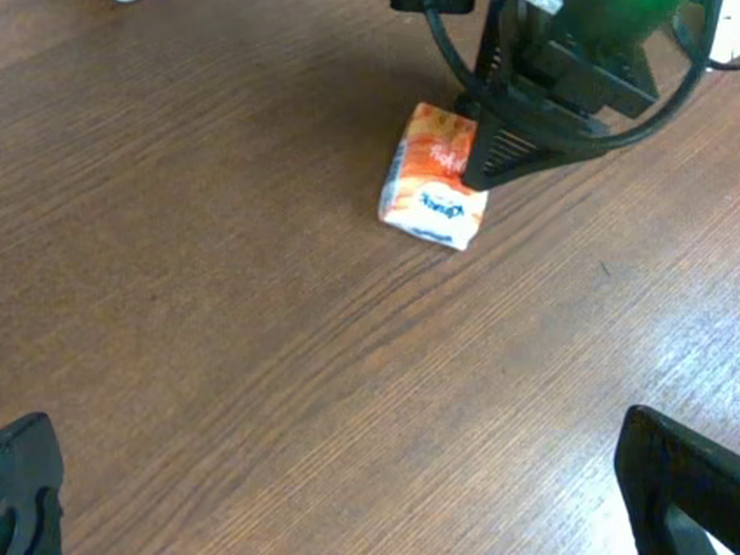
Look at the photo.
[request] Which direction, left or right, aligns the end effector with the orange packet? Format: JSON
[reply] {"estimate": "right"}
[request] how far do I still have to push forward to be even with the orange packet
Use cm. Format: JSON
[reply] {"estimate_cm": 22.4}
